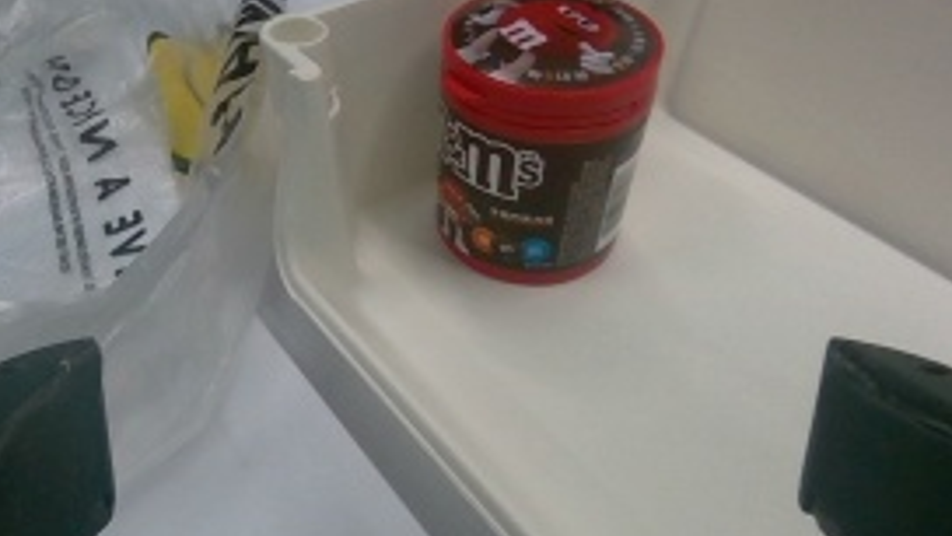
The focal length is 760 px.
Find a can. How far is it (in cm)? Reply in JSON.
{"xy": [554, 50], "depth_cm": 21.1}
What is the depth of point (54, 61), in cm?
33.3
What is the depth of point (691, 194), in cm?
28.8
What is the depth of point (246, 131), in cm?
23.0
